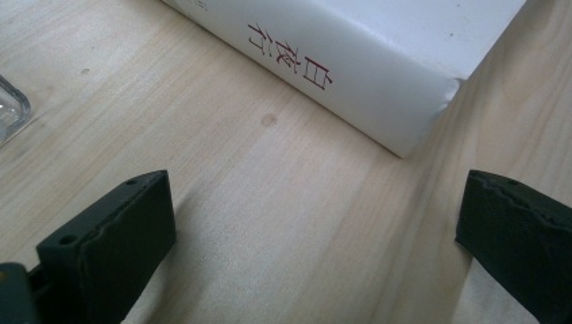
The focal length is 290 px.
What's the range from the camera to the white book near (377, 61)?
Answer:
That's 3.3 inches.
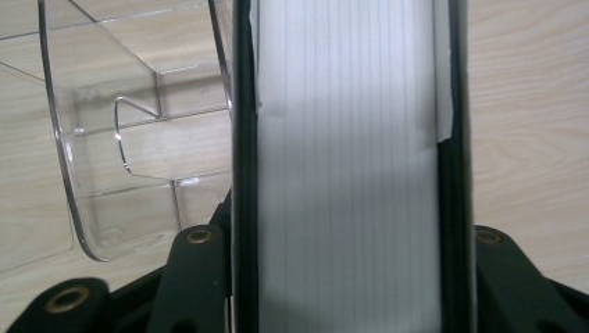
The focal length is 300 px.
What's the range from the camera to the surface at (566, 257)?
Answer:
That's 10.6 inches.
